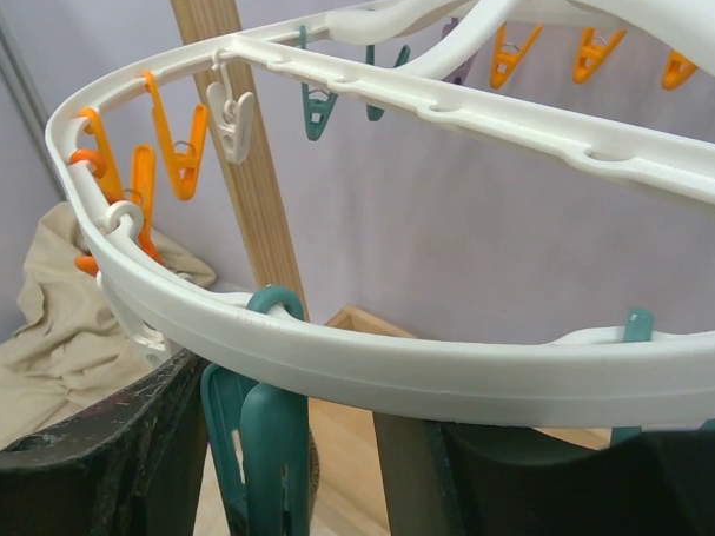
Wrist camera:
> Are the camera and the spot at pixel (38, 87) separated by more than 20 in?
yes
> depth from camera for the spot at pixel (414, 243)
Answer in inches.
24 in
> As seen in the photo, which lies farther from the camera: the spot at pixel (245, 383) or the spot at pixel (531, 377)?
the spot at pixel (245, 383)
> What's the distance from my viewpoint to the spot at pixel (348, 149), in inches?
23 in
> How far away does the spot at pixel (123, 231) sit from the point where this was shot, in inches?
5 in
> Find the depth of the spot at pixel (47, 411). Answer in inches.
25 in
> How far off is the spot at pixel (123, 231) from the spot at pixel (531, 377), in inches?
4 in
